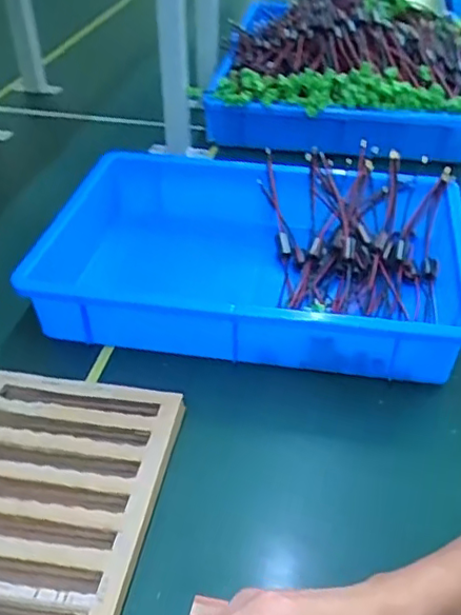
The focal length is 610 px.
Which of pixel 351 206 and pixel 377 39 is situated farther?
pixel 377 39

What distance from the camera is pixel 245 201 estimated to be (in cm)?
75.1

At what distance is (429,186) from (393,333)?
0.263 metres

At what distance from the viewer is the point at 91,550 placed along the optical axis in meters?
0.424

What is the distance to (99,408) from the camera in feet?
1.732

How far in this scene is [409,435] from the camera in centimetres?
54.0

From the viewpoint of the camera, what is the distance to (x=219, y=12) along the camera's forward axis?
90.2cm

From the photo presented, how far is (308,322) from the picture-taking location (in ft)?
1.757

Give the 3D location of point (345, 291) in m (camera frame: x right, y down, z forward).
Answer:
(0.125, -0.017, 0.662)

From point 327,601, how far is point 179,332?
0.999ft

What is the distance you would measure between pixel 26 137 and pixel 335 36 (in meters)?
0.478

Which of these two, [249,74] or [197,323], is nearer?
[197,323]

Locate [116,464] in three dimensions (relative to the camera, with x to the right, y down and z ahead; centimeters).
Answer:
(-9.1, 12.5, 48.2)

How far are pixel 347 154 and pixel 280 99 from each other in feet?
0.434

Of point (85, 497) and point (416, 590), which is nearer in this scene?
point (416, 590)

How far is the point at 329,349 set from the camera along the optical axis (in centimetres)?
56.3

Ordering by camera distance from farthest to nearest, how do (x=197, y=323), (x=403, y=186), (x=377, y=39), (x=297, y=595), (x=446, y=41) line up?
1. (x=446, y=41)
2. (x=377, y=39)
3. (x=403, y=186)
4. (x=197, y=323)
5. (x=297, y=595)

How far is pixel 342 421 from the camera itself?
0.556 metres

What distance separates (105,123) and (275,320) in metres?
0.579

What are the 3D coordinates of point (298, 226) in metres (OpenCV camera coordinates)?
(0.084, -0.098, 0.758)

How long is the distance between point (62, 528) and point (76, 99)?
2.593 ft

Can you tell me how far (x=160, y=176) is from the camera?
2.489 feet

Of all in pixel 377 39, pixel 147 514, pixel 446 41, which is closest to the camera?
pixel 147 514
